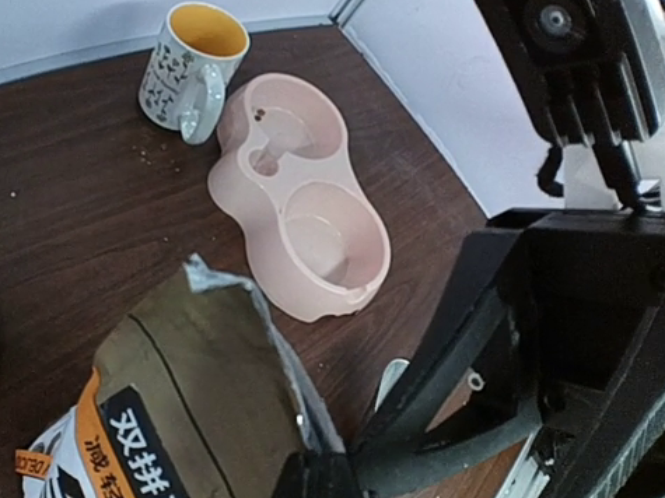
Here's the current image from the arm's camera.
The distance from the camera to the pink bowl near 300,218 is 52 centimetres.
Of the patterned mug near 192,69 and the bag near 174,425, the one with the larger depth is the patterned mug.
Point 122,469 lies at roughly 11 centimetres from the camera.
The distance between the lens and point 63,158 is 40 centimetres.
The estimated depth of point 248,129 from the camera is 48 centimetres.
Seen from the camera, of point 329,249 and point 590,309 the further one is point 329,249.
